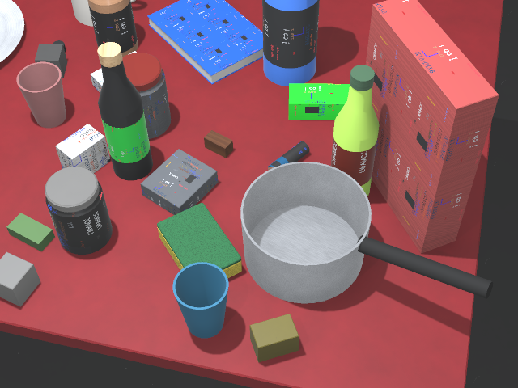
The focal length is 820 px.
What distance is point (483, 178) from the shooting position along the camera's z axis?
3.985 ft

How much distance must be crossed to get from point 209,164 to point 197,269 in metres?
0.26

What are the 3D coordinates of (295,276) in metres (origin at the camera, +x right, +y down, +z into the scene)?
(0.047, 0.105, 1.033)

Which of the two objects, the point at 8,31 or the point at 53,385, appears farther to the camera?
the point at 53,385

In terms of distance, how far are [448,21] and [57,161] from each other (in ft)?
2.35

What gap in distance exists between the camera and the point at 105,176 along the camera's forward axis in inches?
48.32

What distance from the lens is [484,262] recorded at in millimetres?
2140

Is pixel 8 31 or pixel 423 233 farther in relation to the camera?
pixel 8 31

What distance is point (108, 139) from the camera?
45.93 inches

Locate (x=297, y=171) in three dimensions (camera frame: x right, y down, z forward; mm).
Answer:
(53, -31, 1126)

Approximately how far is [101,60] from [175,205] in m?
0.23

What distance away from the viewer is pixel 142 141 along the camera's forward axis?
1.17 metres

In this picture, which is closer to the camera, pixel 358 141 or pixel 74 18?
pixel 358 141

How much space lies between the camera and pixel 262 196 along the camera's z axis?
3.712ft

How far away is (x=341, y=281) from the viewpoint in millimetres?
1067

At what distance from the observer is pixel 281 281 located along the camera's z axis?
105.3 cm

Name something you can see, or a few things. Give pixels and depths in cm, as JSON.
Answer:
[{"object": "cup", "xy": [201, 293], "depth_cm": 105.9}]

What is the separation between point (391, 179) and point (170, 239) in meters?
0.32
